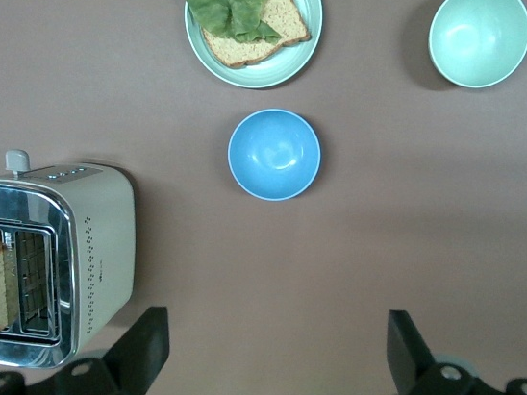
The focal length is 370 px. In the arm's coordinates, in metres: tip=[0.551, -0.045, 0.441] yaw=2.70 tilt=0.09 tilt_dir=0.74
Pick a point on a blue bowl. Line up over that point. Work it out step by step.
Blue bowl: pixel (274, 147)
Spot straight below the gripper: (303, 186)
Error right in the image ≈ -0.046 m
Error up in the image ≈ 0.057 m
Image right, in the arm's axes = (cos(yaw), sin(yaw)) = (cos(2.70), sin(2.70)) = (-0.904, 0.427)
Image up, in the arm's axes = (-sin(yaw), cos(yaw)) = (-0.427, -0.904)
Move = error right × image right + error up × image up = -0.046 × (-0.904, 0.427) + 0.057 × (-0.427, -0.904) = (0.017, -0.071) m
New position = tip + move = (0.551, -0.045) + (0.017, -0.071) = (0.568, -0.116) m
Length of the move = √(0.017² + (-0.071)²) = 0.073 m
Lined up already (within 0.02 m)? 0.073 ≥ 0.02, so no
